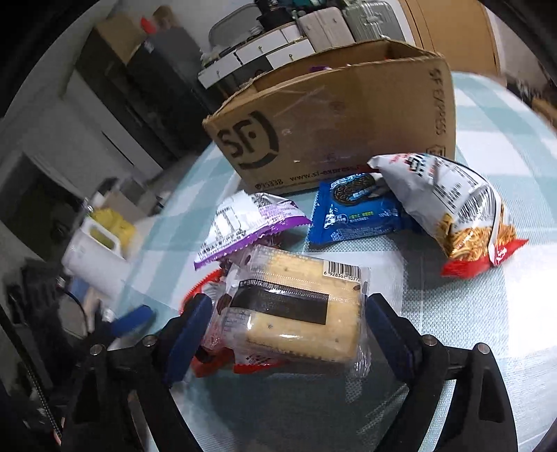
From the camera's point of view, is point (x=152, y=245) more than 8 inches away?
Yes.
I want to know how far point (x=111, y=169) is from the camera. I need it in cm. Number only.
205.4
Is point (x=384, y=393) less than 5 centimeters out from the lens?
No.
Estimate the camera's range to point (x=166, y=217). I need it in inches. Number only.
14.0
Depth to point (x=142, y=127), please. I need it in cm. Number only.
179.9
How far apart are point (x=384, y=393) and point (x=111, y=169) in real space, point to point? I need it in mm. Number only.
3342
